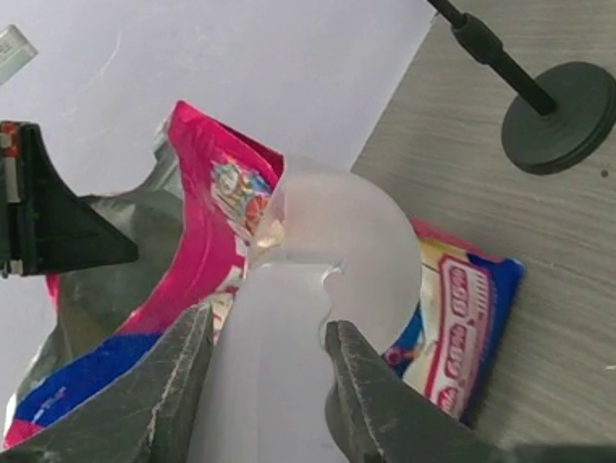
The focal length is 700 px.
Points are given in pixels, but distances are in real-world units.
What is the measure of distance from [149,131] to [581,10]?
468 mm

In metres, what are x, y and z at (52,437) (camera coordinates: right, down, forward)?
(-0.031, 0.025, 0.082)

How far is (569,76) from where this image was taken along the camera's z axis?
0.64 meters

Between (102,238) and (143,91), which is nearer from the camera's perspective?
(102,238)

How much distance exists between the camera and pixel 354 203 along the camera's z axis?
18.9cm

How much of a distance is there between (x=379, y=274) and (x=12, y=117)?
25.50 inches

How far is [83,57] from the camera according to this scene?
2.427 feet

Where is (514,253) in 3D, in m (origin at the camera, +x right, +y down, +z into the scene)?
(0.179, 0.019, 0.612)

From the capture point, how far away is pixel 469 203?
68.2 cm

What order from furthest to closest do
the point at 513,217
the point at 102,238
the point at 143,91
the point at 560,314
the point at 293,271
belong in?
1. the point at 143,91
2. the point at 513,217
3. the point at 560,314
4. the point at 102,238
5. the point at 293,271

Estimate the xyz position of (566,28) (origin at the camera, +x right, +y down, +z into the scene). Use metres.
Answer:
(0.251, -0.197, 0.690)

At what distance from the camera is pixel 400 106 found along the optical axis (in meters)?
0.84

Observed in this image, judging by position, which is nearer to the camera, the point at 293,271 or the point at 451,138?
the point at 293,271

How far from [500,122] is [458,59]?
0.13 meters

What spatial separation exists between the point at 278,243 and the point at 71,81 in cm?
63.9

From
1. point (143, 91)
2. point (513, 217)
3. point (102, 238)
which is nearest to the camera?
point (102, 238)

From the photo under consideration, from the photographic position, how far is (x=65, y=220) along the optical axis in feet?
1.55

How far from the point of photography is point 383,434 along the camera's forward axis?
82 millimetres

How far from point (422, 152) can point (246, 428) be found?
0.68 metres

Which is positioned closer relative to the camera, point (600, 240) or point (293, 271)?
point (293, 271)

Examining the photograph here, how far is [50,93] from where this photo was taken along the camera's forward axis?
2.404 feet

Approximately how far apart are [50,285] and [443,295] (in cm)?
28.9

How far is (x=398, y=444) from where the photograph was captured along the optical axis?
8.2 centimetres
